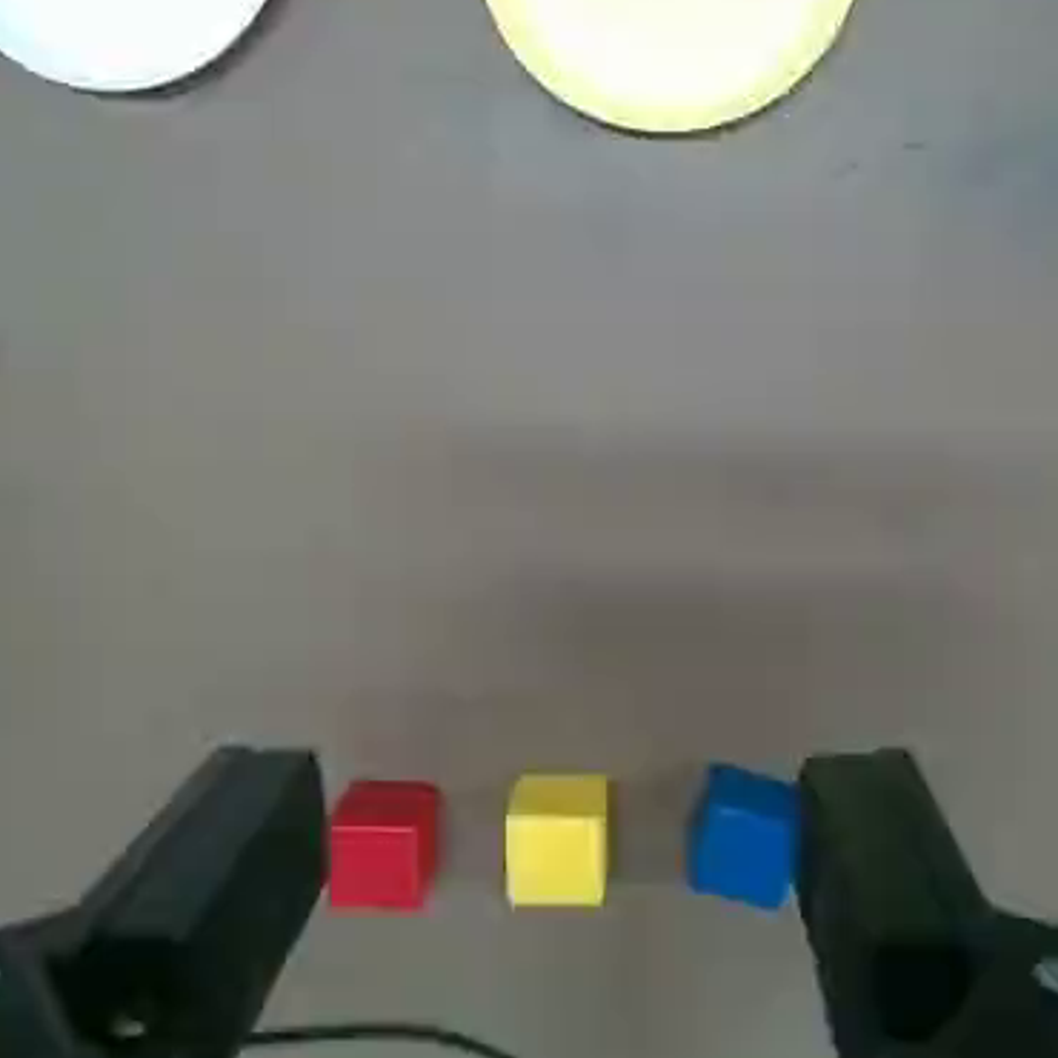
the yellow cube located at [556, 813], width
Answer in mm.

Somewhere near 51 millimeters.

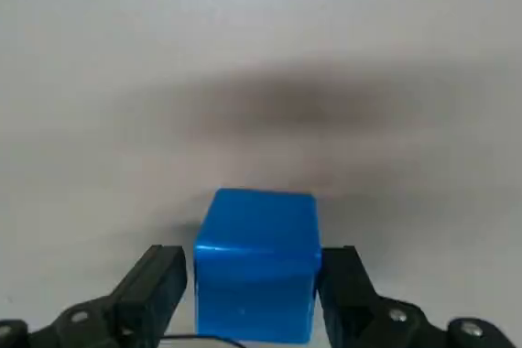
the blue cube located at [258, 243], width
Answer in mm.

Somewhere near 48 millimeters.

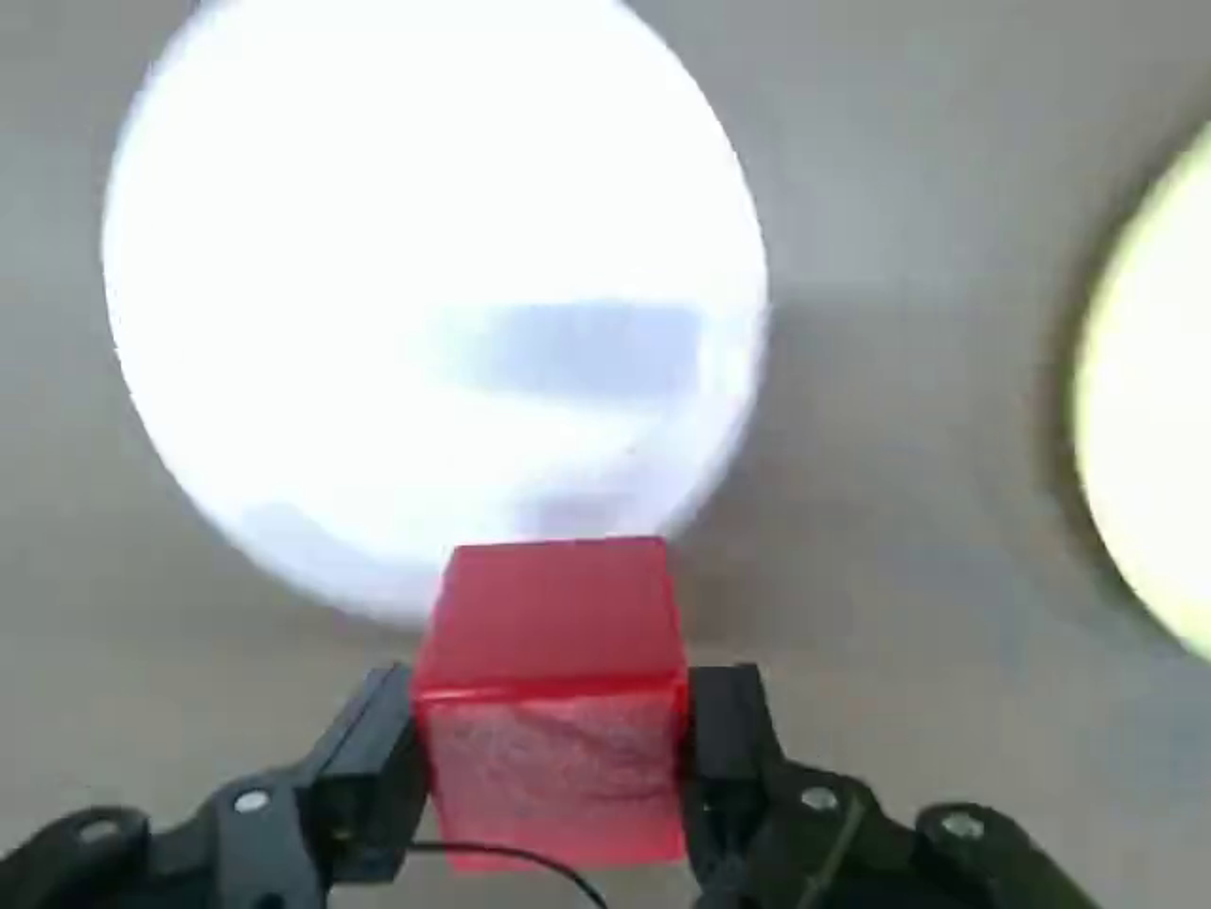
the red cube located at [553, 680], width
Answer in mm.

Somewhere near 43 millimeters.

